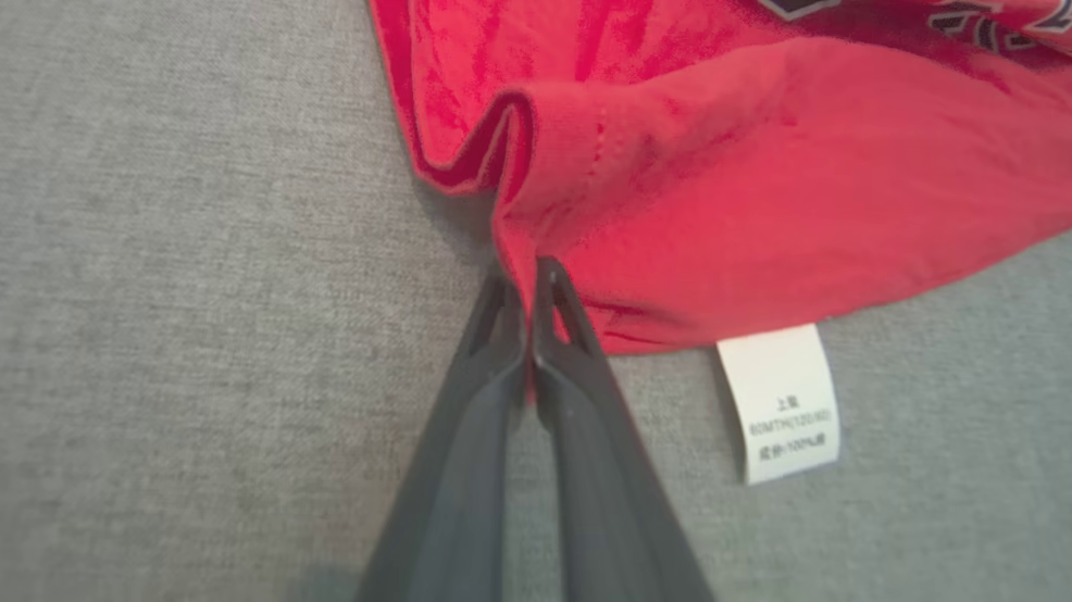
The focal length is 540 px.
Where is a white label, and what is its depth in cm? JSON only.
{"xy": [784, 401], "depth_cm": 12.1}
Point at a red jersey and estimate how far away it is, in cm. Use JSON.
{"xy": [768, 147], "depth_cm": 15.4}
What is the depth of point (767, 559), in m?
0.109
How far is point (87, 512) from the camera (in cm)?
8.6
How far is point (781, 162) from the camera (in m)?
0.153
